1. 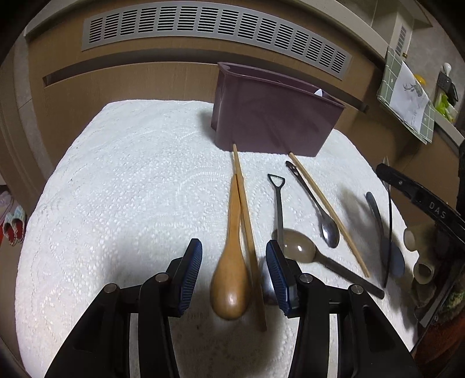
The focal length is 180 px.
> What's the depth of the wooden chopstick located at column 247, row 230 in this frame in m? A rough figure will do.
roughly 0.16 metres
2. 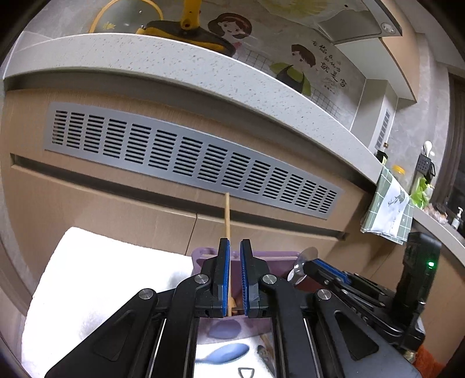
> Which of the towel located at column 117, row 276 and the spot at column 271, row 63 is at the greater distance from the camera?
the spot at column 271, row 63
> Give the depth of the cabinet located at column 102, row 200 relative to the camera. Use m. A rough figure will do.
roughly 0.24 metres
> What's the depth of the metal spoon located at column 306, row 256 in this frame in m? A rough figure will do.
roughly 0.25 metres
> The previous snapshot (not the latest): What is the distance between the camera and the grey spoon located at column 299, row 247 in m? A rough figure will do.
roughly 0.16 metres
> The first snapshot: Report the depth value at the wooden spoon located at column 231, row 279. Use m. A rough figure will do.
roughly 0.12 metres
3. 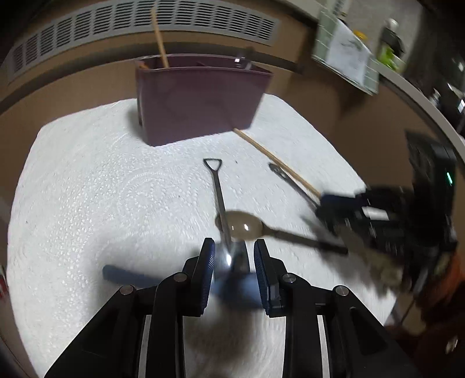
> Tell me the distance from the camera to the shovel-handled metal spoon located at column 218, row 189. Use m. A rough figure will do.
roughly 0.19 metres
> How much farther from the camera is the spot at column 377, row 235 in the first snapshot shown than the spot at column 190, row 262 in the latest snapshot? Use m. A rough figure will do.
0.10 metres
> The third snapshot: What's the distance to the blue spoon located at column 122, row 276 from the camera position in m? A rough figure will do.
roughly 0.12 metres
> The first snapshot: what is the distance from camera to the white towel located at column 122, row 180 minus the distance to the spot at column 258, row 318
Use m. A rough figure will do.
roughly 0.05 metres
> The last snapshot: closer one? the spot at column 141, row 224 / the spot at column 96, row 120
the spot at column 141, row 224
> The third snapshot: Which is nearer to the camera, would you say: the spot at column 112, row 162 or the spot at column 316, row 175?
the spot at column 112, row 162
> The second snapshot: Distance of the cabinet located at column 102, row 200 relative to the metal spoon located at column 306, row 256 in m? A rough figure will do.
roughly 0.34 metres
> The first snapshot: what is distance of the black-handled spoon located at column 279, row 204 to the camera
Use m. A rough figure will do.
roughly 0.19 metres
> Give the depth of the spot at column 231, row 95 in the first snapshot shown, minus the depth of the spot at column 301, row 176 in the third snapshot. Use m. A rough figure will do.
-0.07 metres
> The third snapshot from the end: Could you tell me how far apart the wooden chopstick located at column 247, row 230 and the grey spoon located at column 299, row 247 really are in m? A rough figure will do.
roughly 0.05 metres
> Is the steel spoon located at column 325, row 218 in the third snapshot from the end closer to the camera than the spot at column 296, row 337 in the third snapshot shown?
no
